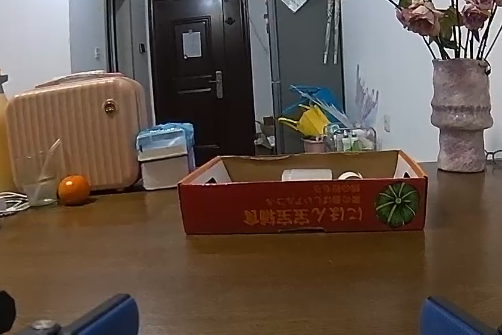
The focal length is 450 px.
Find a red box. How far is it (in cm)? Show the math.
Location: (231, 193)
Endpoints: (179, 196), (426, 189)
Size in pixels = sqrt((426 - 179)^2 + (196 - 189)^2) = 247 px
Actual size ≈ 32.6 cm
Depth = focal length * actual size / size in pixels = 450 * 32.6 / 247 = 59.4 cm
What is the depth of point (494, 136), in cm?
111.7
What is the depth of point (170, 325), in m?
0.37
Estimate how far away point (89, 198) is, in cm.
86.5
